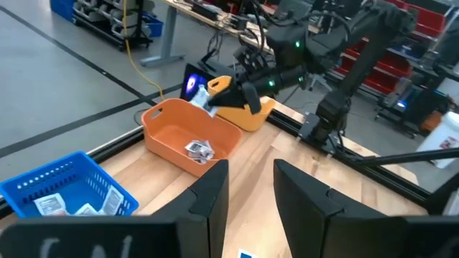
Operator: Lateral shift needed to align the end effector with the blue plastic basket at (72, 176)? Tell me briefly.
Robot: It comes to 28.3cm to the left.
Operator: So how far away from us is the blue plastic basket at (72, 176) in this picture? Tell me briefly.
Robot: Looks like 39.4cm.
Operator: In the wrist cam, what up/down offset separates the end effector's pointing axis from the blue plastic basket at (72, 176)? Tell me briefly.
Robot: Nudge it 15.3cm down.
